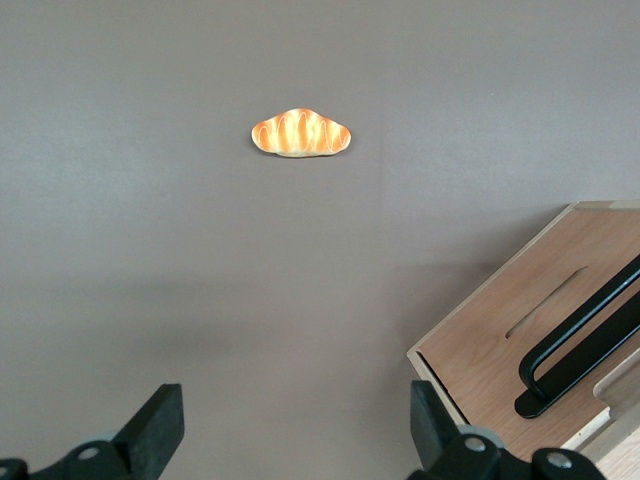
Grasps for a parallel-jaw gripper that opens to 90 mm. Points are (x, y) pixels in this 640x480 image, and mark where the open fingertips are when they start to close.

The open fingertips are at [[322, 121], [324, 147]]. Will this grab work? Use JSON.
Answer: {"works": false, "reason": "too_narrow"}

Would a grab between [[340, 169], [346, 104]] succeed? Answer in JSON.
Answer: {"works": false, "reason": "off_balance"}

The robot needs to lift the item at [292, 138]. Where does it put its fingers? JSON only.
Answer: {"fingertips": [[268, 158], [306, 104]]}

